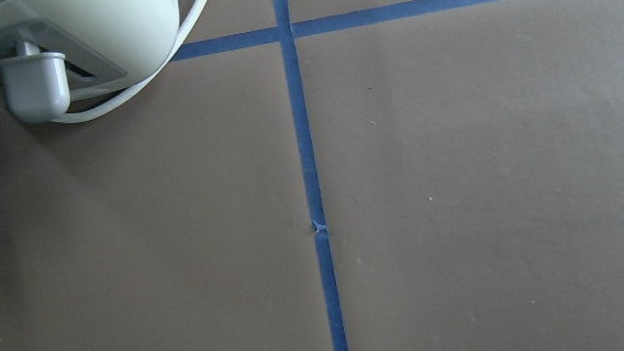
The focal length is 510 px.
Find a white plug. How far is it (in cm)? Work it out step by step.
Pixel: (34, 78)
Opposite edges: (29, 42), (41, 121)
Apparent size = √((41 - 29)² + (121 - 42)²) = 80 px
Physical size ≈ 3.3 cm
Depth = focal length × physical size / apparent size = 510 × 3.3 / 80 = 21.0 cm
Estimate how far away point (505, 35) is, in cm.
33.5
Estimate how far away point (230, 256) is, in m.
0.351
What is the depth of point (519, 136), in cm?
33.8
